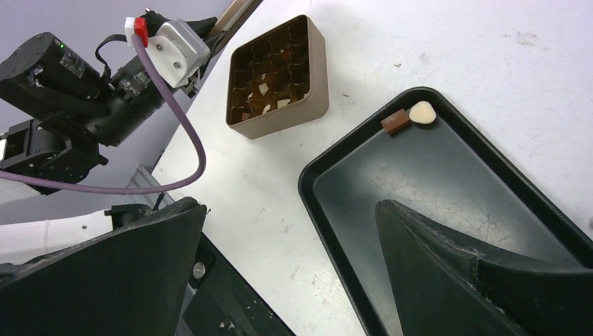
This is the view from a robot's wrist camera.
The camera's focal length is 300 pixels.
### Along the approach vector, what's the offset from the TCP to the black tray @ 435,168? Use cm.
16.8 centimeters more.

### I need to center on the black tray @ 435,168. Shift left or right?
From what I can see, right.

